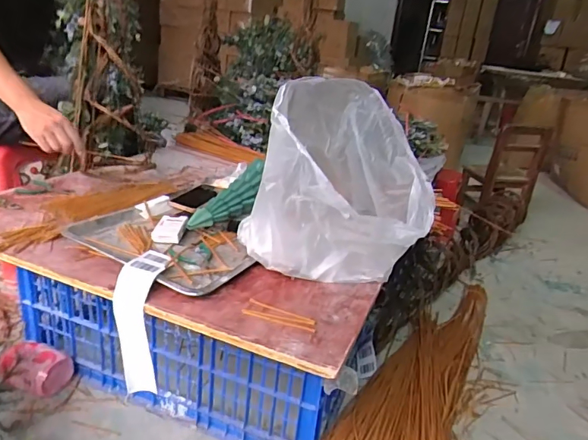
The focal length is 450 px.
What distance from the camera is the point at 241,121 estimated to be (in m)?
1.884

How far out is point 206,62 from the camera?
105.22 inches

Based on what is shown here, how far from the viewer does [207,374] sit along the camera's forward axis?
40.79 inches

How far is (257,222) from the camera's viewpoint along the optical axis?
0.884 meters

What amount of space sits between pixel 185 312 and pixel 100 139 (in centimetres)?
90.1

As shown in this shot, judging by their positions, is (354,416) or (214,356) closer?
(214,356)

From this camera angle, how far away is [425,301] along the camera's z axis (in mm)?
1732

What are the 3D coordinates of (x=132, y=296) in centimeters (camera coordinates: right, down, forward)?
(-26.7, 12.6, 74.2)

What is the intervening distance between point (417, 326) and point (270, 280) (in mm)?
939

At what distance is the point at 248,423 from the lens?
1051 mm

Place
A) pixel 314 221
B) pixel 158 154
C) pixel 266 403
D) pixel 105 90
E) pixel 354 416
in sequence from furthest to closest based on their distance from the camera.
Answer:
pixel 158 154 → pixel 105 90 → pixel 354 416 → pixel 266 403 → pixel 314 221

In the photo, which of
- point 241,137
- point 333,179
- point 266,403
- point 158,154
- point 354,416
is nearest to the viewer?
point 333,179

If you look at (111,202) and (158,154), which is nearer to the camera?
(111,202)

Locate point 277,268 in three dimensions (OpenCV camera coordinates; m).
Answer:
(-0.031, 0.093, 0.851)

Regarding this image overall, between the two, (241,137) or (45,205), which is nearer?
(45,205)

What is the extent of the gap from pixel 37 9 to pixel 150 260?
119.2cm

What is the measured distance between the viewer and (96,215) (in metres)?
0.980

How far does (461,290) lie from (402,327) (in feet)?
2.168

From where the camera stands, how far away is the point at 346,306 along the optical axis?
80.0cm

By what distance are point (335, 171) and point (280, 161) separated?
0.617ft

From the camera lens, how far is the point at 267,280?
0.856 m

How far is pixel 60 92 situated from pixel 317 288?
45.14 inches

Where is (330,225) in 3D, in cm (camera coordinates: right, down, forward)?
(6.4, 1.0, 77.5)
